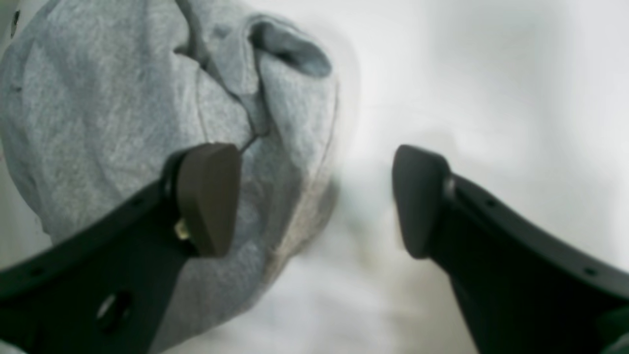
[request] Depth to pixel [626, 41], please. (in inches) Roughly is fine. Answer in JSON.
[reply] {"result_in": 5}
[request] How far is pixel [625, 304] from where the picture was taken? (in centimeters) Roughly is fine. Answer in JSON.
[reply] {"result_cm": 4}
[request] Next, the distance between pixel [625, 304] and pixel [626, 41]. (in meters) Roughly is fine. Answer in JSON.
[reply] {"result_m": 0.14}
